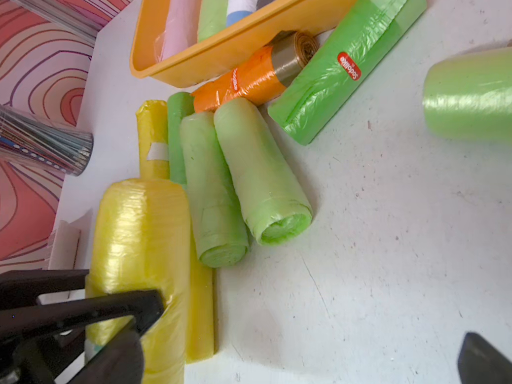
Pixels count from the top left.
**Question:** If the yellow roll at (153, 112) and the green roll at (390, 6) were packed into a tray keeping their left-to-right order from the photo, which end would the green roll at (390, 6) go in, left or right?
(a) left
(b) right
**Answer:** (b) right

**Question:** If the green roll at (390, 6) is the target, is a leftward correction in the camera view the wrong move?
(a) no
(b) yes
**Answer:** (b) yes

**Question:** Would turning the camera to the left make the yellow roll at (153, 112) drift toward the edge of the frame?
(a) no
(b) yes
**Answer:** (a) no

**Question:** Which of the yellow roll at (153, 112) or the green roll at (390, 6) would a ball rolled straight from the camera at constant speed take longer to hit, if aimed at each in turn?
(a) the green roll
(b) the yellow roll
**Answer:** (b) the yellow roll

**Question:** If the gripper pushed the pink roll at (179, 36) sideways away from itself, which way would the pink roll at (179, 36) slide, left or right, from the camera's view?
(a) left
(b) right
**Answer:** (a) left

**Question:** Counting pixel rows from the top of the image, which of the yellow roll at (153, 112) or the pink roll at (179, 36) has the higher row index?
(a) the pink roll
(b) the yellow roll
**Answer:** (b) the yellow roll

